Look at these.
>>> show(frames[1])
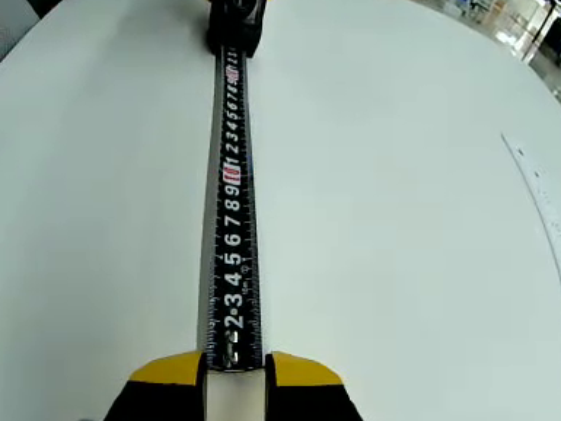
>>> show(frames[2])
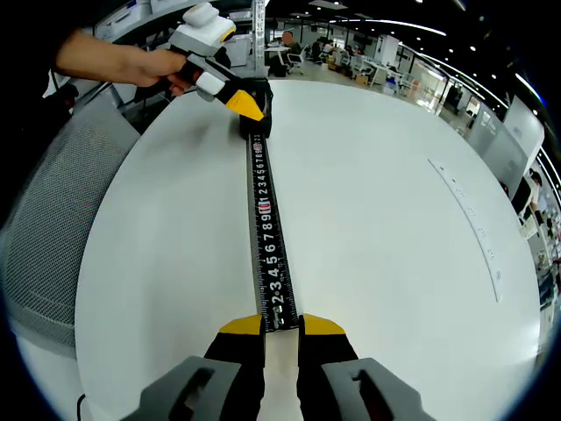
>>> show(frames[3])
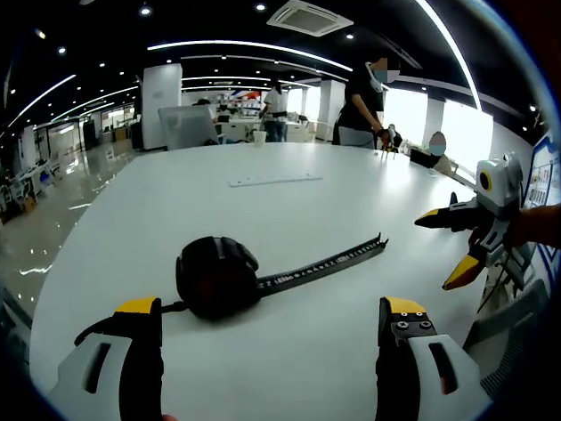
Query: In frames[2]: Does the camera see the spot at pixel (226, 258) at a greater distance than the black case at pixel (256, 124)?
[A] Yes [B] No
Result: [B]
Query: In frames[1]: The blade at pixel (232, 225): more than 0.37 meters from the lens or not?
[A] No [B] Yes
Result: [A]
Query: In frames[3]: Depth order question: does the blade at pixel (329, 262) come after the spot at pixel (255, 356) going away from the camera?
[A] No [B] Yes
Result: [B]
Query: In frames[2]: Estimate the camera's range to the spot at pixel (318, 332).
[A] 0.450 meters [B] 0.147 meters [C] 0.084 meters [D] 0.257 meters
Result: [C]
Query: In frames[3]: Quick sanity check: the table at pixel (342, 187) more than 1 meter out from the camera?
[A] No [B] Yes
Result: [A]
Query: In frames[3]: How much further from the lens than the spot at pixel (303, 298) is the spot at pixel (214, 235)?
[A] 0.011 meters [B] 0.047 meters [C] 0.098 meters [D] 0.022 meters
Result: [C]
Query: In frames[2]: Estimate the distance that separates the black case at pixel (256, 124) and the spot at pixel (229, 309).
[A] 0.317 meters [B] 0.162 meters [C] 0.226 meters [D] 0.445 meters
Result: [C]
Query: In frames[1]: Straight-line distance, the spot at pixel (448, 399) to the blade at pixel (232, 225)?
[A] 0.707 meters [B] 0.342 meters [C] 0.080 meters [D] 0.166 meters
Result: [D]
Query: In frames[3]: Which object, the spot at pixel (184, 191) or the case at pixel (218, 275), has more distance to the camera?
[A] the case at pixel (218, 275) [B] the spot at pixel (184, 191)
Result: [B]
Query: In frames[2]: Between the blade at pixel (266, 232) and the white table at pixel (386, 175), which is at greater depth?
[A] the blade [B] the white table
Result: [B]
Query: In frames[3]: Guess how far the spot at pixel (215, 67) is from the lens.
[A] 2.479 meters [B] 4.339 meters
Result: [B]
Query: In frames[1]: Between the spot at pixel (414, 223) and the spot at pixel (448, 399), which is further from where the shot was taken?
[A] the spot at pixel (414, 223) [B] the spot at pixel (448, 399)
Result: [A]
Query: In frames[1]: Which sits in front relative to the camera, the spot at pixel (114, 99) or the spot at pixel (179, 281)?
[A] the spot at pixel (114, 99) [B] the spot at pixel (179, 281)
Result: [B]
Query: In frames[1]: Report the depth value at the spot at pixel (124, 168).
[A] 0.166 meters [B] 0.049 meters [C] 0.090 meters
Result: [A]
